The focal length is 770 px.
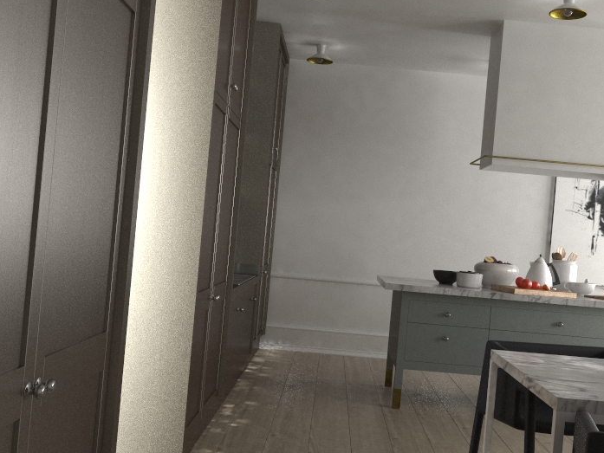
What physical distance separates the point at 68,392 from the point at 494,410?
1.88 meters

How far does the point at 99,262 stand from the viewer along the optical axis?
5.72ft

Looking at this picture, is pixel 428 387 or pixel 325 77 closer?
pixel 428 387

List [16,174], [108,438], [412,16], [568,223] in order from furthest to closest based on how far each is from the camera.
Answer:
[568,223] > [412,16] > [108,438] > [16,174]

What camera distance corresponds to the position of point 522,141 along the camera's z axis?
15.2 feet

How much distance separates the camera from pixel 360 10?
4785 mm

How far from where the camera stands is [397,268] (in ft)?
20.5

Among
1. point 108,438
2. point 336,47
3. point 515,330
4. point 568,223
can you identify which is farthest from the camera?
point 568,223

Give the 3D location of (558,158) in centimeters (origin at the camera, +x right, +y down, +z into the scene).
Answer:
(157, -41, 463)

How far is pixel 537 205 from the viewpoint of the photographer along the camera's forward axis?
6208mm

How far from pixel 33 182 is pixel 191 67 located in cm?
161

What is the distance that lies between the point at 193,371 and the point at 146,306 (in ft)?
1.37

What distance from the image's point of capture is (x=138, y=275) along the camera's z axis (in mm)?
2866

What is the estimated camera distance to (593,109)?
15.2ft

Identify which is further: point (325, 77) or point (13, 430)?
point (325, 77)

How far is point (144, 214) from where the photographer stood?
9.41 feet

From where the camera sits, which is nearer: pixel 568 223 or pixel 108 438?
pixel 108 438

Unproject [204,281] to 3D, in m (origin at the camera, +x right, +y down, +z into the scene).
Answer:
(-0.40, 0.23, 3.19)

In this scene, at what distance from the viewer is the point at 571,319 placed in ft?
14.3

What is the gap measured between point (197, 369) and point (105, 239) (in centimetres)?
154

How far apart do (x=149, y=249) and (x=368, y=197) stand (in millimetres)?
3590

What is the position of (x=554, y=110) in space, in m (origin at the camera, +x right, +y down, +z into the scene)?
(1.55, -0.71, 4.64)

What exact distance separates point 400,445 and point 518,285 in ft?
4.43
